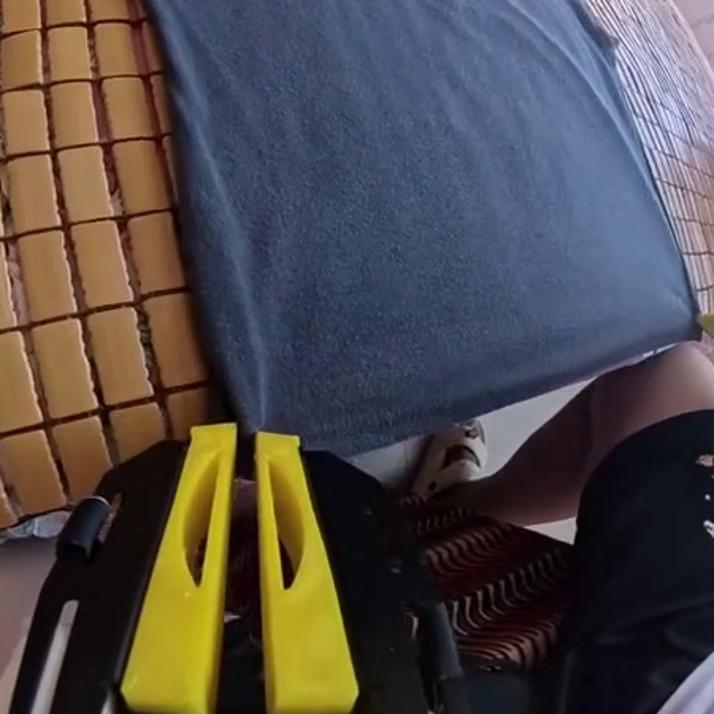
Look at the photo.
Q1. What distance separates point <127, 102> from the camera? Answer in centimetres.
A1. about 18.1 cm

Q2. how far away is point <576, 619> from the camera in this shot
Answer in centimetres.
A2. about 29.2 cm

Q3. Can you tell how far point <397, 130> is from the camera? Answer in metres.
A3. about 0.250 m

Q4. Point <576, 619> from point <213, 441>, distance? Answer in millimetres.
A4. about 331 mm

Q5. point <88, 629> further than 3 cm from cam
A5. yes

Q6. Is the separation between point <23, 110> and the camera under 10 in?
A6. yes

